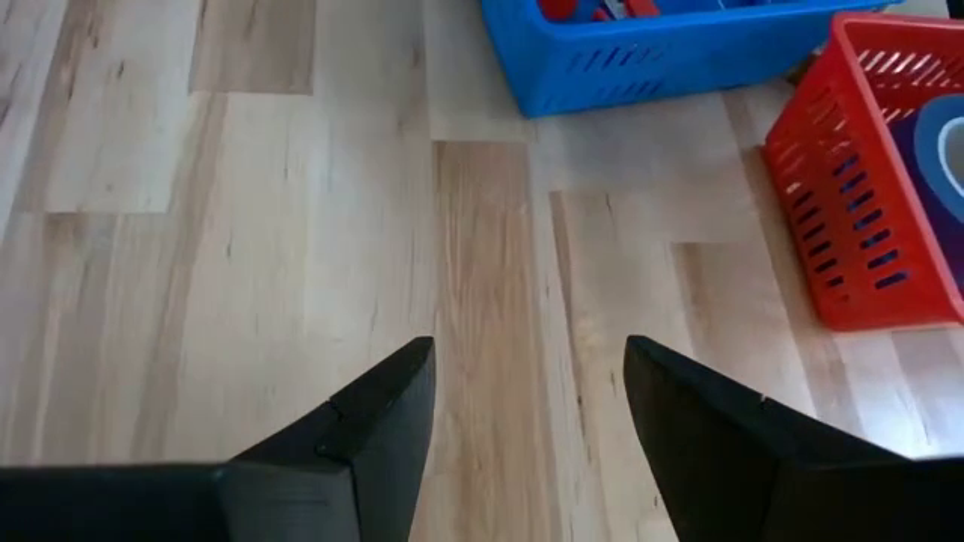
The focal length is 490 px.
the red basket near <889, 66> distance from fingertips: 191mm
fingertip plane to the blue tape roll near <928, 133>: 72mm
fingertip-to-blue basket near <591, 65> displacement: 24mm to the right / 64mm up / 90mm forward
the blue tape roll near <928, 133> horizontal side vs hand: Right
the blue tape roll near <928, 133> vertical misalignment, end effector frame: 42mm up
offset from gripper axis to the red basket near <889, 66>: 144mm to the right / 64mm up
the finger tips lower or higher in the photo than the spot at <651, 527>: Higher
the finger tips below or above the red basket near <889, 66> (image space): Below
